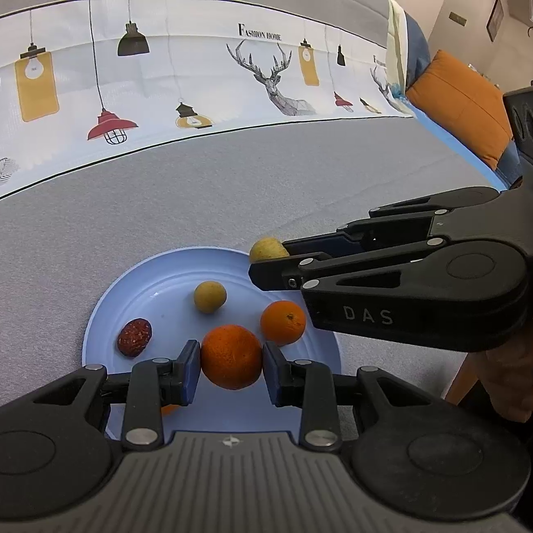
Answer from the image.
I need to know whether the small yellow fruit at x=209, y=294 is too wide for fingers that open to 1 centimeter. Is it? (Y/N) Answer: Y
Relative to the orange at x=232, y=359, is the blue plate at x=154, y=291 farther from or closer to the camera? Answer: farther
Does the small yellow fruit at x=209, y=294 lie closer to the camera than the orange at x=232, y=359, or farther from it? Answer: farther
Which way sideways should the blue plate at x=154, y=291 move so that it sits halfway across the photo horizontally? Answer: right
